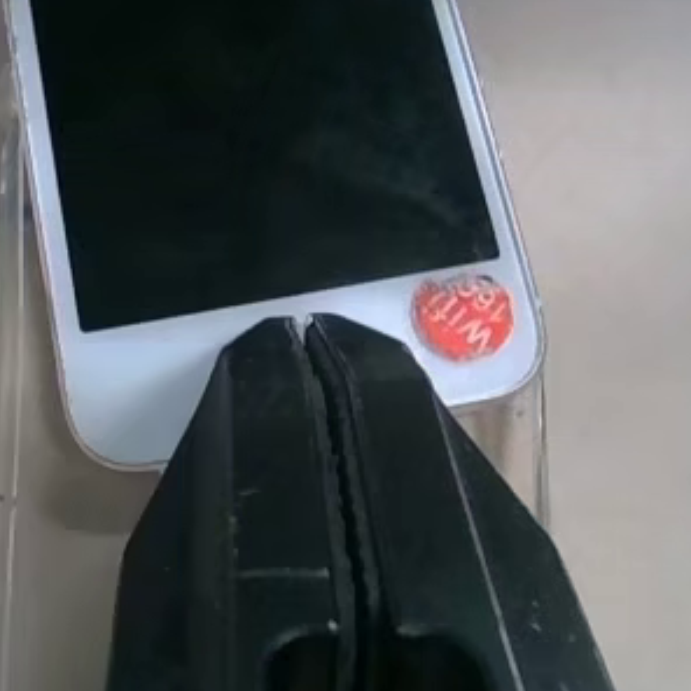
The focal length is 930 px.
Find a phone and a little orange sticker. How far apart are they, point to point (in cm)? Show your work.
Phone: pixel (239, 52), depth: about 11.3 cm
Little orange sticker: pixel (465, 318), depth: about 10.4 cm
Gap in the image plane: about 4.1 cm
Depth gap = 11.3 - 10.4 = 0.9 cm
Distance = sqrt(gap in the image plane^2 + depth gap^2) = sqrt(4.1^2 + 0.9^2) = 4.2 cm
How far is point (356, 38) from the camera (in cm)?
11.4
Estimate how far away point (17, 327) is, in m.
0.106
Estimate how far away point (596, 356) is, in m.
0.111
